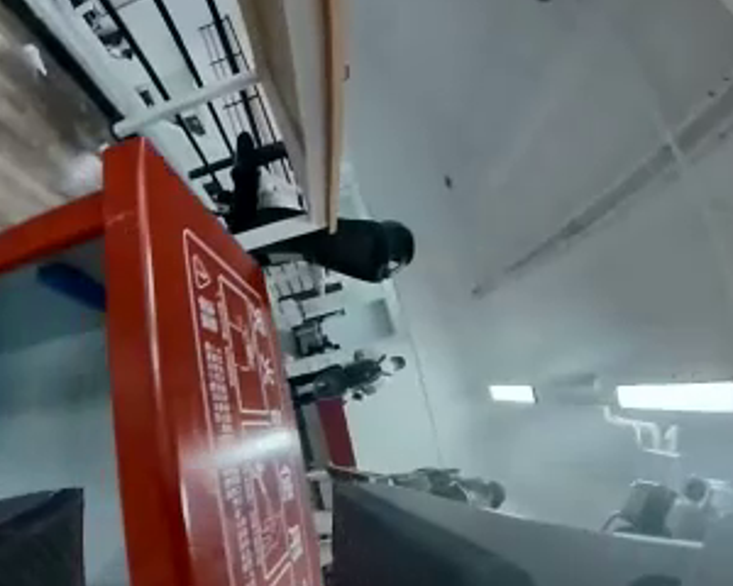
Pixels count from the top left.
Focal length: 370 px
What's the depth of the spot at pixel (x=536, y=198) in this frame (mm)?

4295 millimetres.

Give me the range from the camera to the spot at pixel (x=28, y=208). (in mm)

626 millimetres, roughly.

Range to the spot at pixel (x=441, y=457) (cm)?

It's 586.1 centimetres away.

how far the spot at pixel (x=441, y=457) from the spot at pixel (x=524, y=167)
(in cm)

424.6 centimetres

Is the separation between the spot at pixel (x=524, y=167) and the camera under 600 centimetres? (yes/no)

Yes

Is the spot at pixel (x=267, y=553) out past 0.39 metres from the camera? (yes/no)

No

